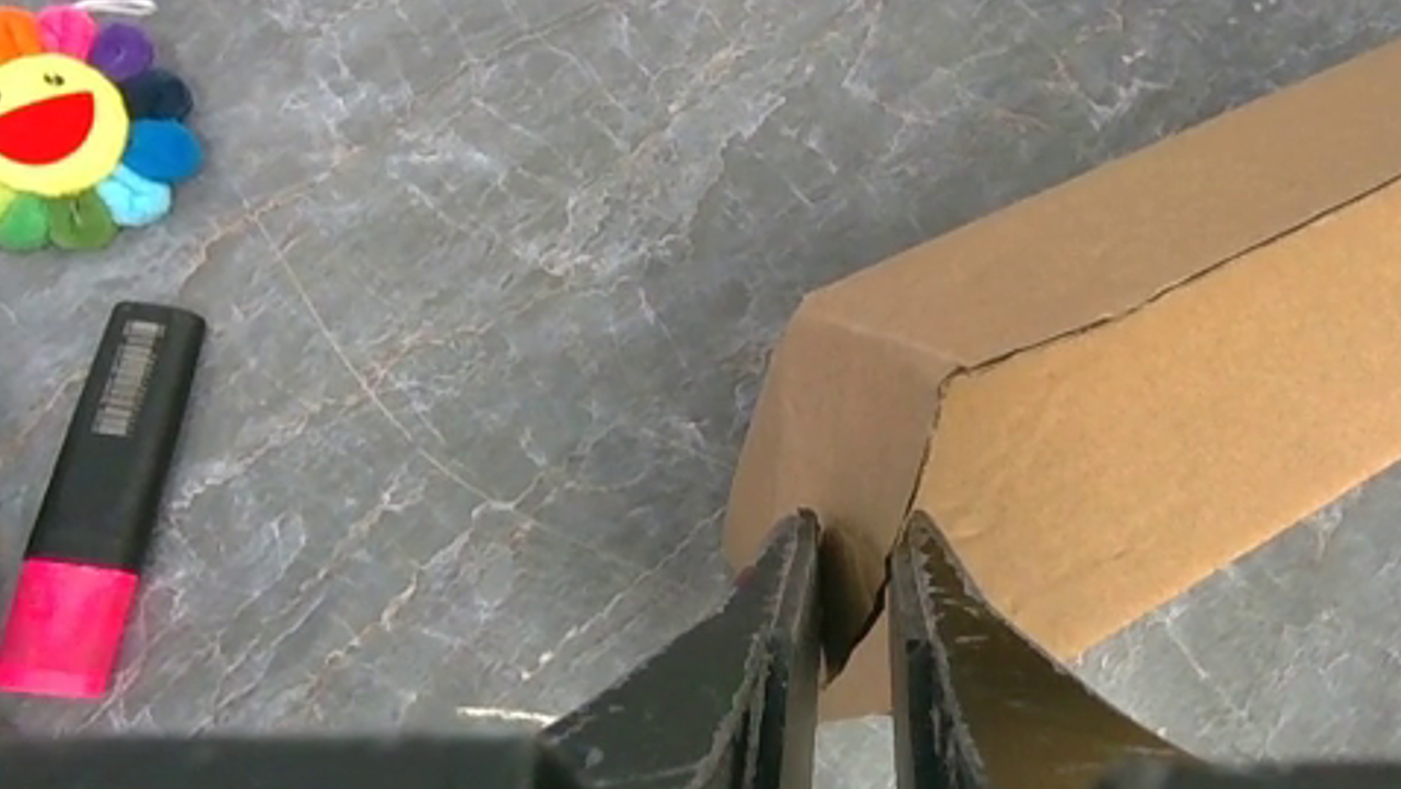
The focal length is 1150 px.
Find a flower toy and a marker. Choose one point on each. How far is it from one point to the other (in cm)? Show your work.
Flower toy: pixel (60, 139), depth: about 31.7 cm
Marker: pixel (98, 517), depth: about 29.6 cm
Gap in the image plane: about 10.6 cm
Depth gap = 31.7 - 29.6 = 2.1 cm
Total distance = sqrt(gap in the image plane^2 + depth gap^2) = sqrt(10.6^2 + 2.1^2) = 10.8 cm
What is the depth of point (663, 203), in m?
0.364
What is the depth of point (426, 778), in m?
0.035
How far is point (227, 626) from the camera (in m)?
0.309
